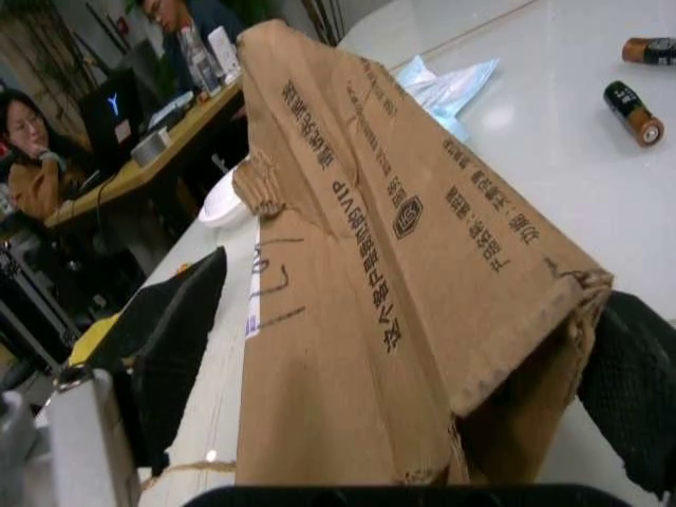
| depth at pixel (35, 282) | 228 centimetres |
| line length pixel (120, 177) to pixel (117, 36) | 211 centimetres |
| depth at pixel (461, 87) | 28 centimetres |
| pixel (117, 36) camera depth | 275 centimetres |
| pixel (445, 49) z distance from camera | 36 centimetres |
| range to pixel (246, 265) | 27 centimetres |
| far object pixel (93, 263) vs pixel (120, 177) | pixel (93, 263) |
